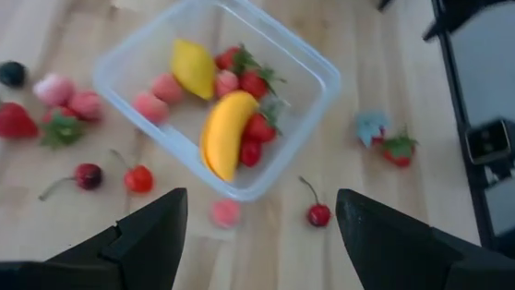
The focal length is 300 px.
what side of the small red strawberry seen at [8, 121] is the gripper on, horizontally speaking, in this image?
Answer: right
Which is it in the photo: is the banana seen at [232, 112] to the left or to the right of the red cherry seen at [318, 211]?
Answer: left
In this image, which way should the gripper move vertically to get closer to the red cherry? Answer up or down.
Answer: down
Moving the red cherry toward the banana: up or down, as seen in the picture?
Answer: up
